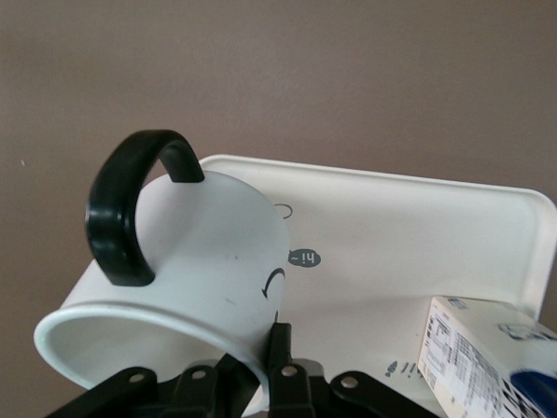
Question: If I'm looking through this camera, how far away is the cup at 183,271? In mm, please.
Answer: 131

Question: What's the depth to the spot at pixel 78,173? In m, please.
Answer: 0.299

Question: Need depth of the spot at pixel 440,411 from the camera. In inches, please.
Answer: 12.9

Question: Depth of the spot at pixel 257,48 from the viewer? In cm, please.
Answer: 28.0

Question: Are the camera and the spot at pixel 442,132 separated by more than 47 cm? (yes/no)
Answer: No

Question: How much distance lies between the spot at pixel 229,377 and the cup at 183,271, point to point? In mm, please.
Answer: 39

